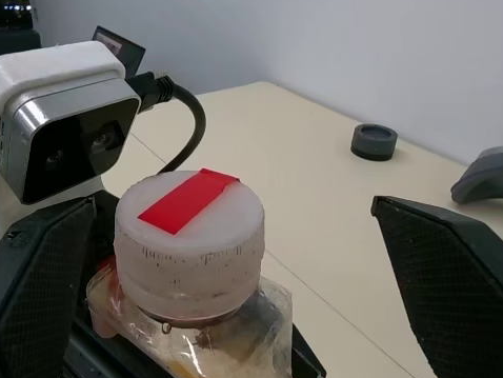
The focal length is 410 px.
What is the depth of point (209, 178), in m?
0.109
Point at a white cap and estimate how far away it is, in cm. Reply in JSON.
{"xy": [194, 275], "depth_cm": 9.0}
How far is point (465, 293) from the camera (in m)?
0.070
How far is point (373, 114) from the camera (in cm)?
68.7
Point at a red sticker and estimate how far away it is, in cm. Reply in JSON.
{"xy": [180, 206], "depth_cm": 9.9}
